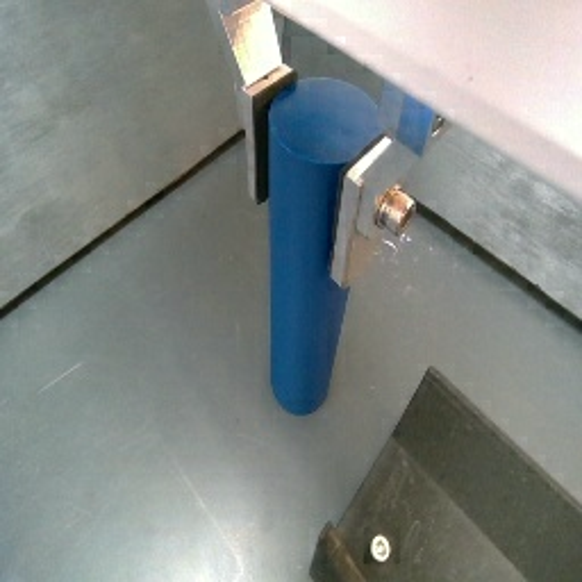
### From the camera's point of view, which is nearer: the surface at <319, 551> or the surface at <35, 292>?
surface at <319, 551>

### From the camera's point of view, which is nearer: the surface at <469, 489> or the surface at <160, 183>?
surface at <469, 489>

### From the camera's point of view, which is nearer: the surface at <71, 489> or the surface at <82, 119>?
surface at <71, 489>

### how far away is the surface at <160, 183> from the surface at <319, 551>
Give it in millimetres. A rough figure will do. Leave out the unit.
273

